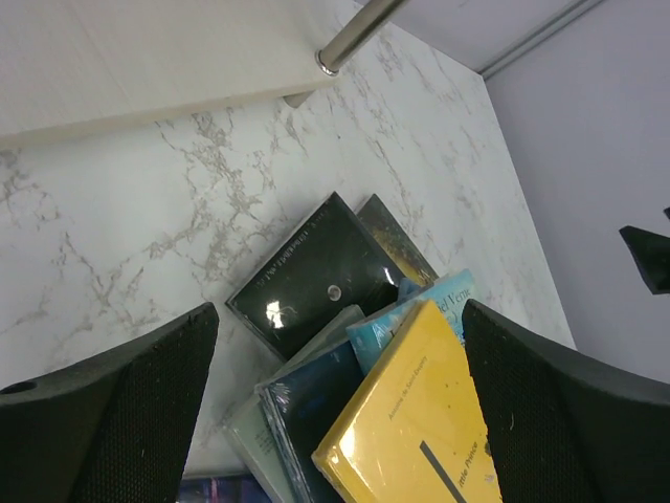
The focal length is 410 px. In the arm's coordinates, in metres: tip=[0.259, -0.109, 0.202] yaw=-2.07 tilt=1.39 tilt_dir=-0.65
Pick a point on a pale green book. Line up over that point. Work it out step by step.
Pale green book: at (247, 430)
Spot straight below the gripper: (160, 376)
Error right in the image ~ 0.049 m
Error up in the image ~ -0.035 m
Image right, in the arm's axes = (cos(yaw), sin(yaw)) = (cos(-2.07), sin(-2.07)) = (-0.479, -0.878)
Image up, in the arm's axes = (-sin(yaw), cos(yaw)) = (0.878, -0.479)
Move = error right * image right + error up * image up = 0.049 * (-0.479, -0.878) + (-0.035) * (0.878, -0.479) = (-0.054, -0.026) m
New position = tip + move = (0.259, -0.109) + (-0.054, -0.026) = (0.205, -0.135) m
Distance to move = sqrt((-0.054)**2 + (-0.026)**2) = 0.060 m
Already lined up (within 0.02 m)? 0.060 >= 0.02, so no
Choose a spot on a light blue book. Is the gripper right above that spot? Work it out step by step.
Light blue book: at (371, 334)
Spot straight below the gripper: (160, 376)
Error right in the image ~ 0.107 m
Error up in the image ~ 0.027 m
Image right, in the arm's axes = (cos(yaw), sin(yaw)) = (cos(-2.07), sin(-2.07)) = (-0.479, -0.878)
Image up, in the arm's axes = (-sin(yaw), cos(yaw)) = (0.878, -0.479)
Move = error right * image right + error up * image up = 0.107 * (-0.479, -0.878) + 0.027 * (0.878, -0.479) = (-0.028, -0.107) m
New position = tip + move = (0.259, -0.109) + (-0.028, -0.107) = (0.231, -0.216) m
Distance to move = sqrt((-0.028)**2 + (-0.107)**2) = 0.111 m
Lined up (within 0.02 m)? 0.111 >= 0.02, so no
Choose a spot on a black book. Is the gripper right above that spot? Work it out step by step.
Black book: at (331, 266)
Spot straight below the gripper: (160, 376)
Error right in the image ~ 0.123 m
Error up in the image ~ 0.107 m
Image right, in the arm's axes = (cos(yaw), sin(yaw)) = (cos(-2.07), sin(-2.07)) = (-0.479, -0.878)
Image up, in the arm's axes = (-sin(yaw), cos(yaw)) = (0.878, -0.479)
Move = error right * image right + error up * image up = 0.123 * (-0.479, -0.878) + 0.107 * (0.878, -0.479) = (0.035, -0.159) m
New position = tip + move = (0.259, -0.109) + (0.035, -0.159) = (0.294, -0.268) m
Distance to move = sqrt(0.035**2 + (-0.159)**2) = 0.163 m
Lined up (within 0.02 m)? 0.163 >= 0.02, so no
